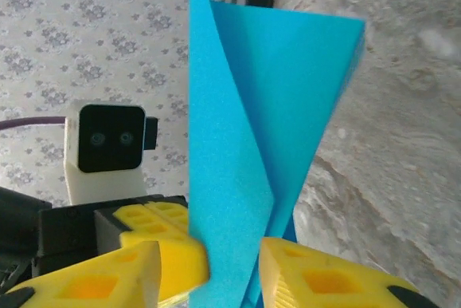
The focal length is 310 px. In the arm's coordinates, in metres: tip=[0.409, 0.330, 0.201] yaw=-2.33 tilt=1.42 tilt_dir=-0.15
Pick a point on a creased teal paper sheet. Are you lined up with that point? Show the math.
Creased teal paper sheet: pixel (271, 69)
Where the gripper would land if lowered straight down: right of the picture
Error right in the picture ~ 0.026 m (as if seen from straight overhead; perspective puts the point's pixel left of the landing spot)
Error up in the picture ~ 0.052 m
Picture right, in the arm's axes = (cos(yaw), sin(yaw)) = (cos(-2.33), sin(-2.33)) = (-0.688, -0.725)
Picture up, in the arm's axes = (-sin(yaw), cos(yaw)) = (0.725, -0.688)
Move = error right * picture right + error up * picture up = 0.026 * (-0.688, -0.725) + 0.052 * (0.725, -0.688) = (0.020, -0.055) m
New position = tip + move = (0.409, 0.330) + (0.020, -0.055) = (0.429, 0.275) m
Length of the move = sqrt(0.020**2 + (-0.055)**2) = 0.059 m
Lined up (within 0.02 m)? 0.059 >= 0.02, so no
